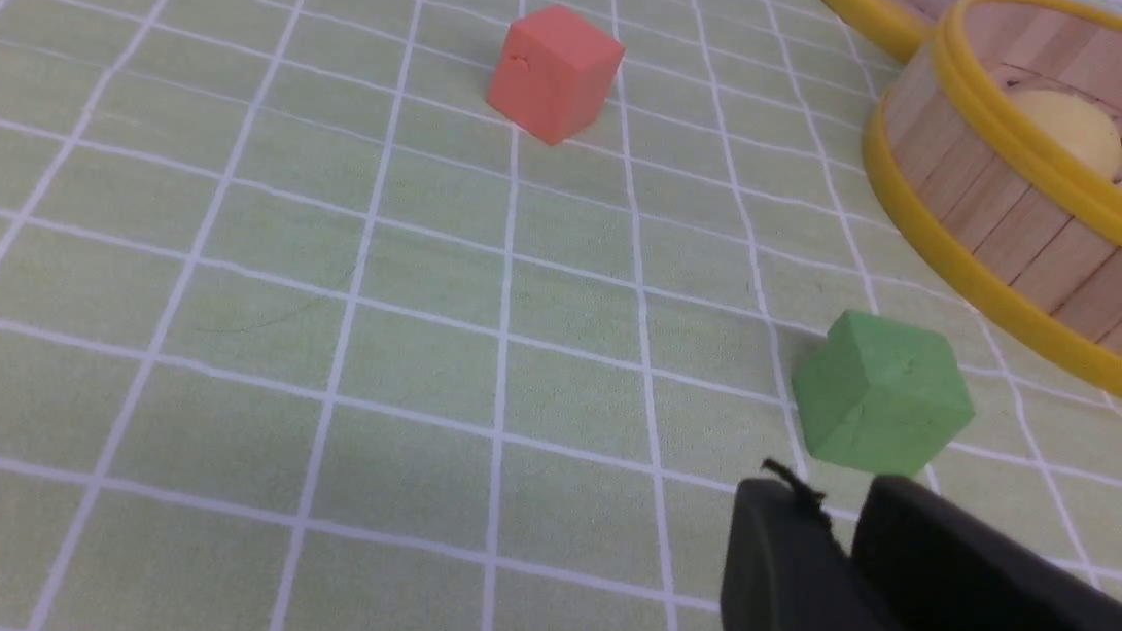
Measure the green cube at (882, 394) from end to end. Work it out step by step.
Real size ≈ 4.8 cm
Edges: (861, 471), (903, 322)
Apparent size = √((903 - 861)² + (471 - 322)²) = 155 px
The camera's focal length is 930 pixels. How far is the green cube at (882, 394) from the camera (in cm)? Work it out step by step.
Distance = focal length × real size / apparent size = 930 × 4.8 / 155 = 28.8 cm
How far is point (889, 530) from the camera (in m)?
0.102
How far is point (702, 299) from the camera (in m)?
0.332
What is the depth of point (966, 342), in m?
0.359
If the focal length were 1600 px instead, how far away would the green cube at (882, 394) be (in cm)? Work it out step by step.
Distance = focal length × real size / apparent size = 1600 × 4.8 / 155 = 49.5 cm
